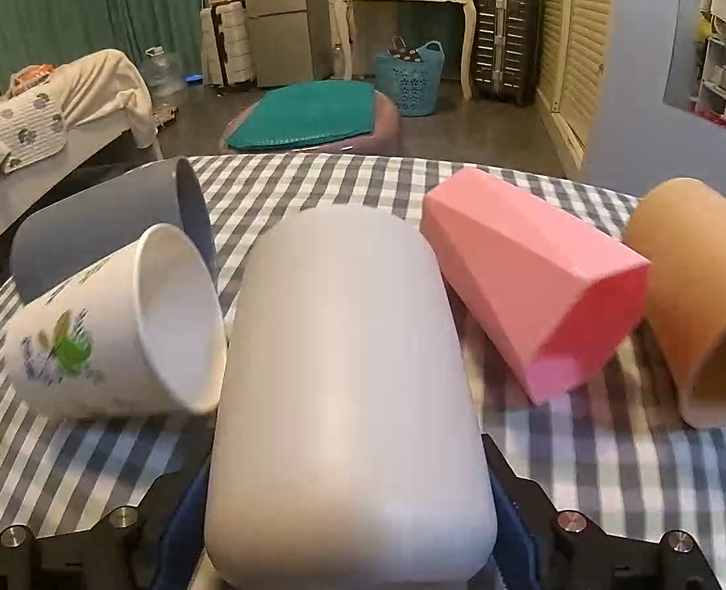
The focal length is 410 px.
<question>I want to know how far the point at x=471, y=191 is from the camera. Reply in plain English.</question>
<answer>16.5 cm, roughly.</answer>
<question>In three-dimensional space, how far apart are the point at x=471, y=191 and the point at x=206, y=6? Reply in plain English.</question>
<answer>About 324.4 cm, straight-line.</answer>
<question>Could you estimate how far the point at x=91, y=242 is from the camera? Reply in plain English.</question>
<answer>Estimated at 14.5 cm.</answer>
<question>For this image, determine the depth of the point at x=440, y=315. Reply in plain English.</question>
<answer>Somewhere near 11.1 cm.</answer>
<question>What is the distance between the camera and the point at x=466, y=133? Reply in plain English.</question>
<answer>The camera is 166.9 cm from the point at x=466, y=133.</answer>
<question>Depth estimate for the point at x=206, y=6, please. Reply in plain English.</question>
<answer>About 231.7 cm from the camera.</answer>
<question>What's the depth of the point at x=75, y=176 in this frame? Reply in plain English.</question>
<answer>Looks like 142.3 cm.</answer>
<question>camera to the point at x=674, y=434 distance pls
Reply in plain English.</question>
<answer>12.6 cm or so.</answer>
